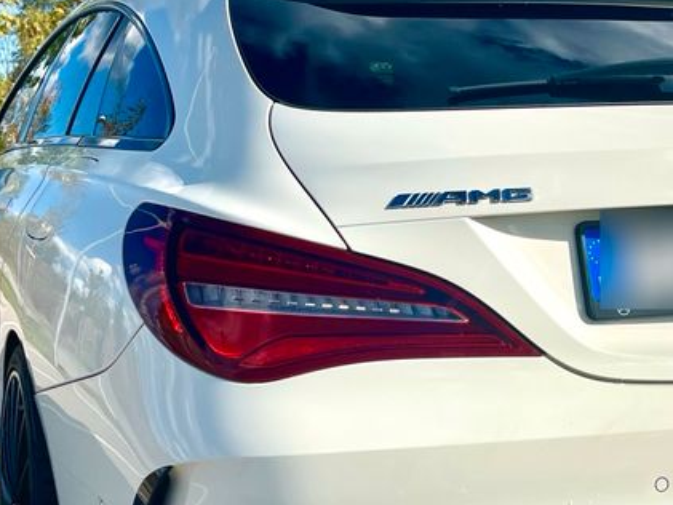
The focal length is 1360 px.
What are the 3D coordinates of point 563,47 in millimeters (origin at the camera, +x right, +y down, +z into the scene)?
(439, -398, 2592)

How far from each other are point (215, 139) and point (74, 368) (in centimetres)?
52

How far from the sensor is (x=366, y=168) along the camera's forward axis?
2.29m

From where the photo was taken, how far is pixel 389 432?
2162mm

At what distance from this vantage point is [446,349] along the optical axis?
2.20 meters

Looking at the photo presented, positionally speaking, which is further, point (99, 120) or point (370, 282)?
point (99, 120)

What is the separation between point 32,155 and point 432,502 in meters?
2.09

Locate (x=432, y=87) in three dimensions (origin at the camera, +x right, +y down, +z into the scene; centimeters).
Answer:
(17, -30, 246)

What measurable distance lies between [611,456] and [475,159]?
549 millimetres

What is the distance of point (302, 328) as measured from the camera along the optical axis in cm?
219

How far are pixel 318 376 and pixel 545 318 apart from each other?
0.39m

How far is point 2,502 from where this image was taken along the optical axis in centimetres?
337

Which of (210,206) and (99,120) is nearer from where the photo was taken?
(210,206)

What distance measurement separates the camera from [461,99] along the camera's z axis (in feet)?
7.97

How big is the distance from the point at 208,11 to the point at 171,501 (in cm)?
102

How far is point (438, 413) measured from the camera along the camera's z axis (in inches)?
85.7

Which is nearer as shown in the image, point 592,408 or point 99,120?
point 592,408

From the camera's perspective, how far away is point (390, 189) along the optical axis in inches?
88.9

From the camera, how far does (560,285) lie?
7.43ft

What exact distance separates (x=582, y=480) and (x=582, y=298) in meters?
0.30

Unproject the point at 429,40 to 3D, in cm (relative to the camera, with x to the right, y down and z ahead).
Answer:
(18, -40, 258)
